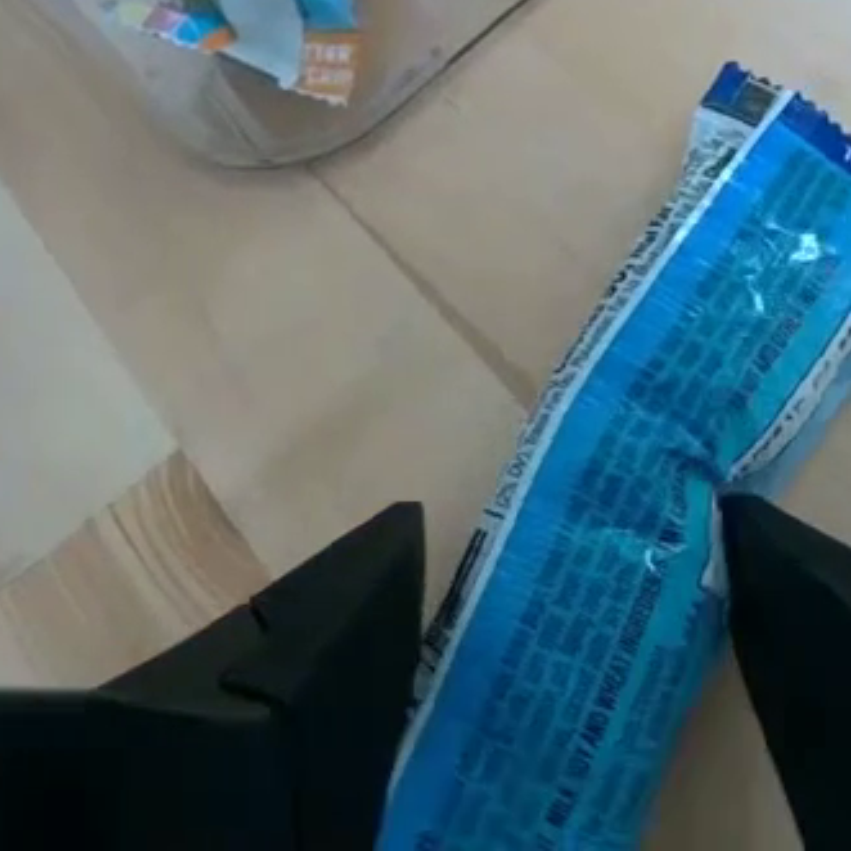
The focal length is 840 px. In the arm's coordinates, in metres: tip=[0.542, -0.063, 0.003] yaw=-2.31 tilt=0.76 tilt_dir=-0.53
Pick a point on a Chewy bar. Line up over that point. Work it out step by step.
Chewy bar: pixel (808, 230)
Spot straight below the gripper: (579, 542)
Offset right in the picture ≈ 0.032 m
Offset up in the picture ≈ 0.032 m
Picture right, in the arm's axes = (cos(yaw), sin(yaw)) = (cos(-2.31), sin(-2.31)) = (-0.674, -0.739)
Picture up, in the arm's axes = (-sin(yaw), cos(yaw)) = (0.739, -0.674)
Move = offset right × picture right + offset up × picture up = 0.032 × (-0.674, -0.739) + 0.032 × (0.739, -0.674) = (0.002, -0.045) m
Goal = tip + move = (0.542, -0.063) + (0.002, -0.045) = (0.544, -0.108) m
Distance to move = √(0.002² + (-0.045)²) = 0.045 m
Lined up to begin with (within 0.02 m)? 0.045 ≥ 0.02, so no
